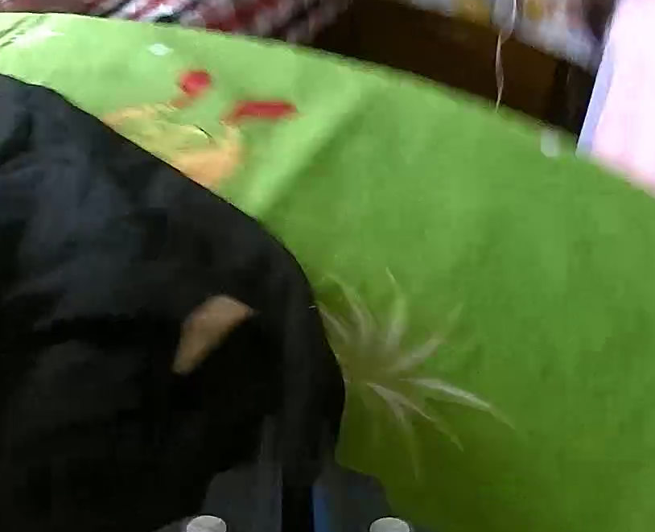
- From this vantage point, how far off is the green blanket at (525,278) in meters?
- 0.173 meters
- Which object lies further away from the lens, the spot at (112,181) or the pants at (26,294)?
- The spot at (112,181)
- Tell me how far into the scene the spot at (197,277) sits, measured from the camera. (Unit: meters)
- 0.161 meters
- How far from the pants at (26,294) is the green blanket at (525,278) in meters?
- 0.184 meters
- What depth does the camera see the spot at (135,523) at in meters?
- 0.118 meters
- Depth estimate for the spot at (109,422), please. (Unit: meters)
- 0.131 meters
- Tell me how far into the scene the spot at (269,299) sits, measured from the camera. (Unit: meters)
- 0.157 meters
